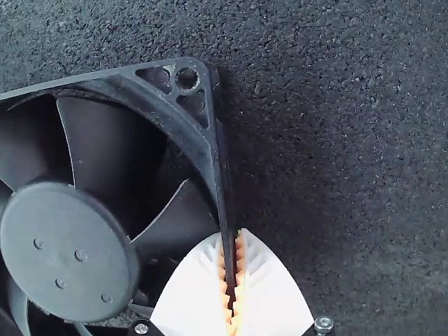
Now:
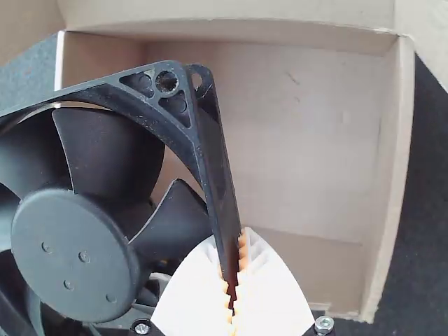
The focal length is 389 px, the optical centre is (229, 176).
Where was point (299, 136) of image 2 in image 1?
out of view
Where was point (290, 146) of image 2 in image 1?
out of view
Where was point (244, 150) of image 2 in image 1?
out of view
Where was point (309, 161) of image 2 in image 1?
out of view
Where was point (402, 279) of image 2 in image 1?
out of view
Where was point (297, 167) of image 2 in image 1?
out of view
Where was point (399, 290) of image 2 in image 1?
out of view
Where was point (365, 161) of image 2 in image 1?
out of view
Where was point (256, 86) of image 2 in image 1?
out of view
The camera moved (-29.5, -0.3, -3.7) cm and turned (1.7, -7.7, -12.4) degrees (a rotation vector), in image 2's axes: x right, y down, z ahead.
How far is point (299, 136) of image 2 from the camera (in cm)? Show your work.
Match in image 1: out of view, so can't triangulate
Depth by eye ≈ 23.8 cm
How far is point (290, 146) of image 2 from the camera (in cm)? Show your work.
Match in image 1: out of view, so can't triangulate
Depth by eye ≈ 24.1 cm
